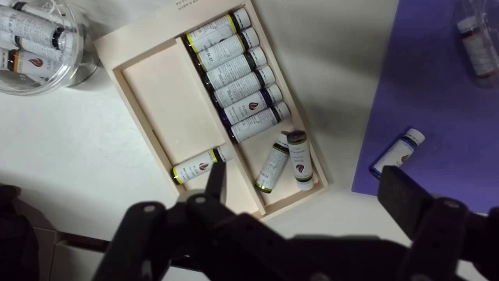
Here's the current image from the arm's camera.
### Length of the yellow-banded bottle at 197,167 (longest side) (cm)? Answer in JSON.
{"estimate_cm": 7.4}

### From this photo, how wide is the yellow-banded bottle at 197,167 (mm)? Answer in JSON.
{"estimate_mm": 23}

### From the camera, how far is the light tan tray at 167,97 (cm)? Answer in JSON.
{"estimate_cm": 36.0}

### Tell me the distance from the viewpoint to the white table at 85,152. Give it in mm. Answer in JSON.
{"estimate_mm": 368}

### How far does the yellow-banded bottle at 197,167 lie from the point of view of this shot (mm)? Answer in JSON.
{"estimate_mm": 355}

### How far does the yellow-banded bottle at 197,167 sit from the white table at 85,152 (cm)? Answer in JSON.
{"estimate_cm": 14.7}

